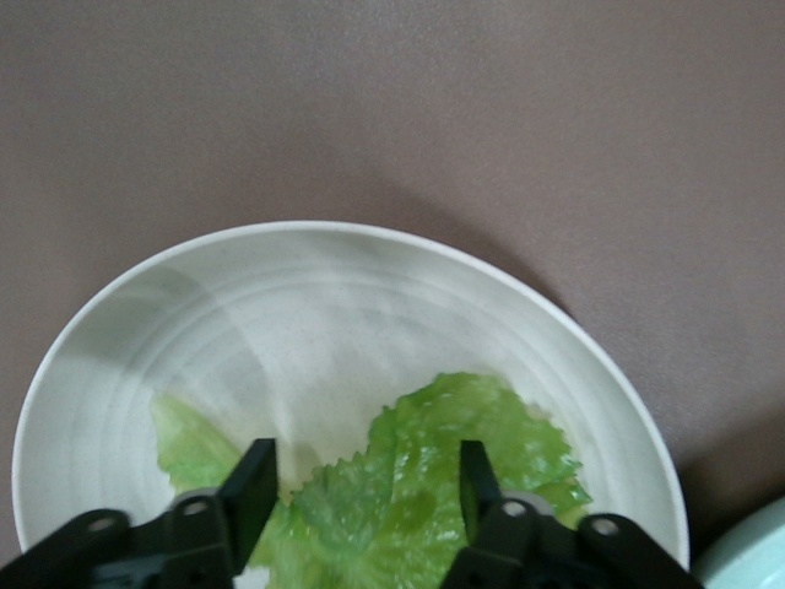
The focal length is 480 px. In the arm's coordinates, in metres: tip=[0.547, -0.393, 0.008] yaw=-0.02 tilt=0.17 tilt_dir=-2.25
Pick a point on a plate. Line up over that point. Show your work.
Plate: pixel (368, 231)
Where the gripper would land: (366, 479)
Offset right in the image ≈ 0.003 m
Offset up in the image ≈ 0.086 m
Image right, in the arm's axes = (cos(yaw), sin(yaw)) = (cos(-0.02), sin(-0.02)) = (1.000, -0.020)
Image up, in the arm's axes = (-sin(yaw), cos(yaw)) = (0.020, 1.000)
Move = offset right × image right + offset up × image up = 0.003 × (1.000, -0.020) + 0.086 × (0.020, 1.000) = (0.005, 0.086) m
New position = tip + move = (0.547, -0.393) + (0.005, 0.086) = (0.552, -0.307) m
Length of the move = √(0.005² + 0.086²) = 0.086 m
Lined up before the move (within 0.02 m)? 0.086 ≥ 0.02, so no
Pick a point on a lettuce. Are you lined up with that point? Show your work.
Lettuce: pixel (423, 485)
Where the gripper would land: (366, 479)
Offset right in the image ≈ 0.020 m
Offset up in the image ≈ 0.002 m
Image right, in the arm's axes = (cos(yaw), sin(yaw)) = (cos(-0.02), sin(-0.02)) = (1.000, -0.020)
Image up, in the arm's axes = (-sin(yaw), cos(yaw)) = (0.020, 1.000)
Move = offset right × image right + offset up × image up = 0.020 × (1.000, -0.020) + 0.002 × (0.020, 1.000) = (0.020, 0.002) m
New position = tip + move = (0.547, -0.393) + (0.020, 0.002) = (0.567, -0.391) m
Length of the move = √(0.020² + 0.002²) = 0.02010 m
Lined up (within 0.02 m)? 0.02010 ≥ 0.02, so no
